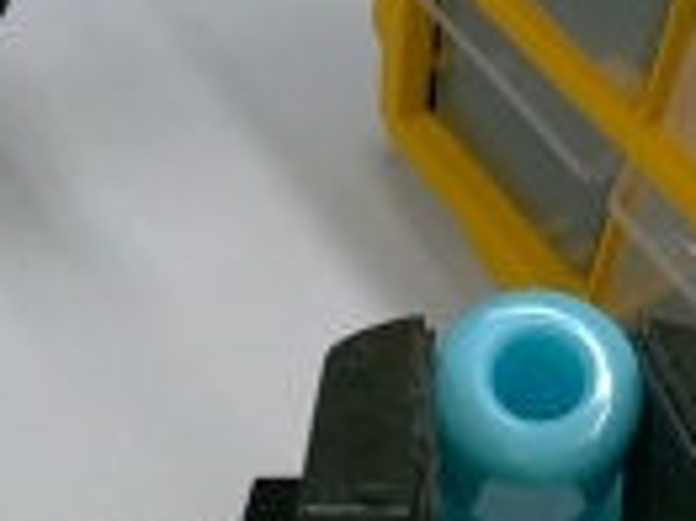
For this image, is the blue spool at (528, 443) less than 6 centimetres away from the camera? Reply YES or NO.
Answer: NO
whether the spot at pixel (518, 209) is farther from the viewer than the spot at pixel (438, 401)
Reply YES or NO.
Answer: YES
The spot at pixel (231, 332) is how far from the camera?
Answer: ~45.2 centimetres
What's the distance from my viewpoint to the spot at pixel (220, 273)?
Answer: ~47.1 centimetres
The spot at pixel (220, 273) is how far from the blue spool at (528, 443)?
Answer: ~38.4 centimetres
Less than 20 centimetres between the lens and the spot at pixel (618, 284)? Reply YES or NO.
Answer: NO
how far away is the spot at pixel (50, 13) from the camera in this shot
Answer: ~56.9 centimetres
